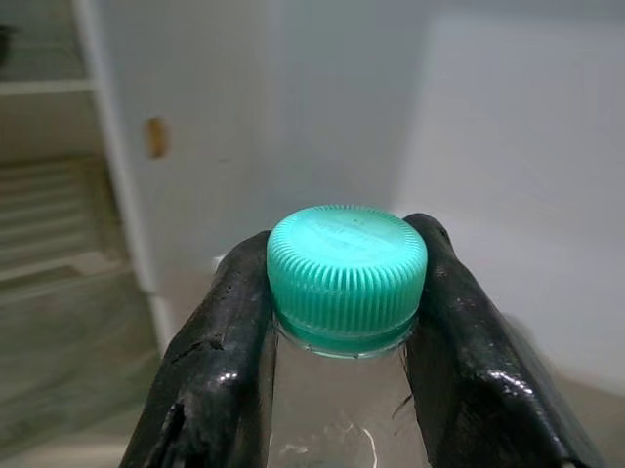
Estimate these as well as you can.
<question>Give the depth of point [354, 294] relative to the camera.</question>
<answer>~6.5 centimetres</answer>
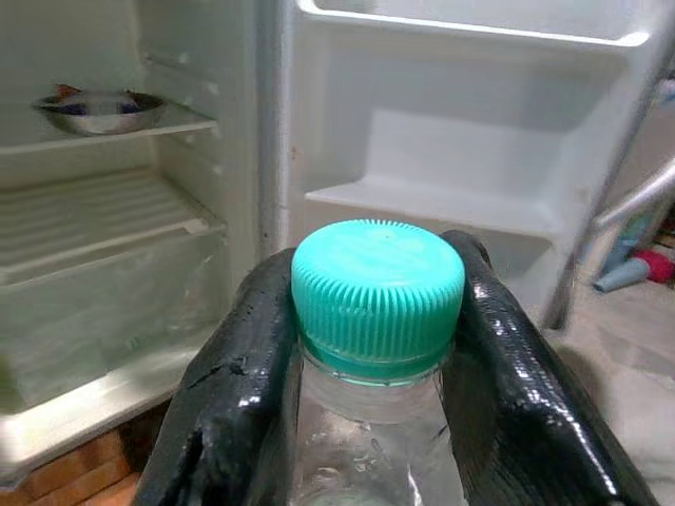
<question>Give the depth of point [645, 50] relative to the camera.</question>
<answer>~37.1 centimetres</answer>
